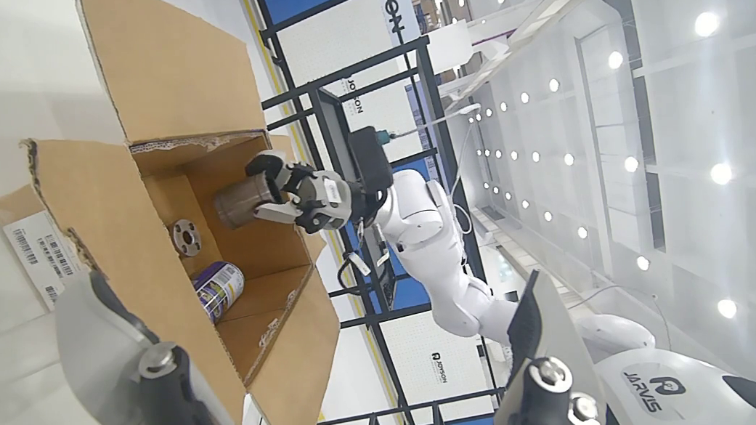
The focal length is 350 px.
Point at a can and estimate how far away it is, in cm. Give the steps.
Pixel: (219, 284)
Endpoints: (205, 269), (232, 303)
Span in pixels = √((232 − 205)² + (303 − 269)²) = 43 px
Actual span ≈ 6.2 cm
Distance from the camera = focal length × actual span ÷ span in pixels = 350 × 6.2 ÷ 43 = 50.5 cm
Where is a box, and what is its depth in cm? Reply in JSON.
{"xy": [177, 78], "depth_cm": 32.0}
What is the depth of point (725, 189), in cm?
351.3
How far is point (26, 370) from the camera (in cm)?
28.1
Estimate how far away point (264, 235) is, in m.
0.58
